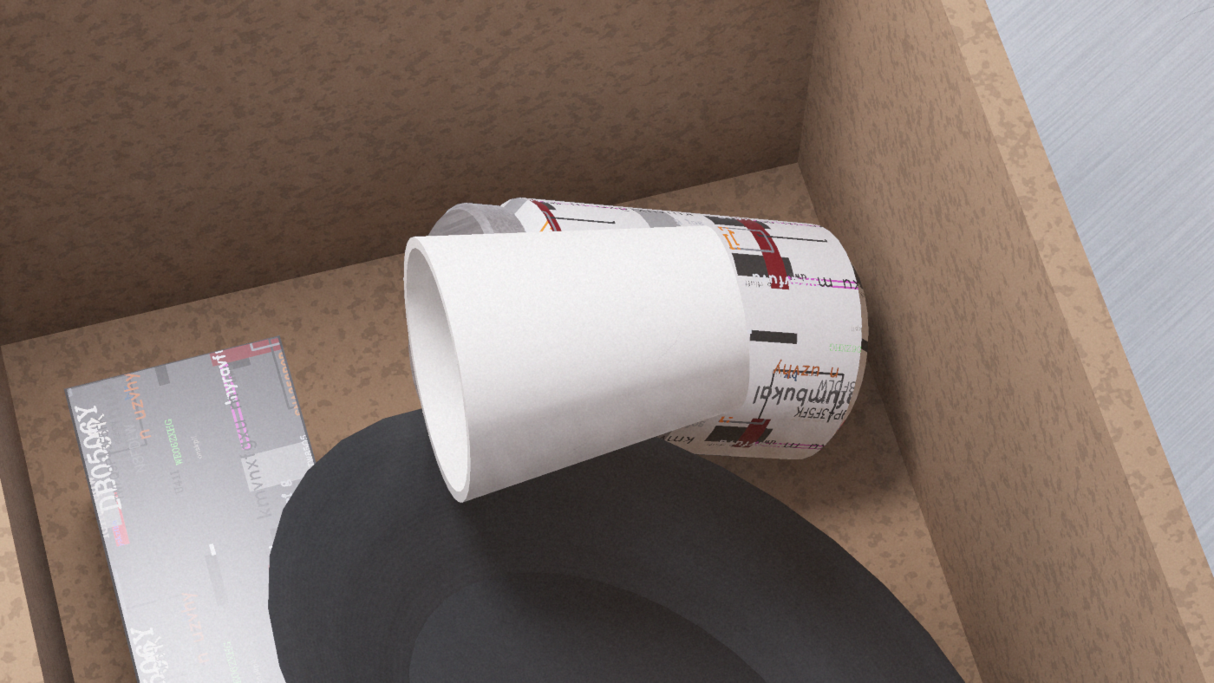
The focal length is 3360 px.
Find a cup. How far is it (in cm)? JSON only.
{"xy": [568, 345], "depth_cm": 88.9}
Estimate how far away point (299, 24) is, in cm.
99.8
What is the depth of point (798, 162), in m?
1.152
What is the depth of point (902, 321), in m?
1.057
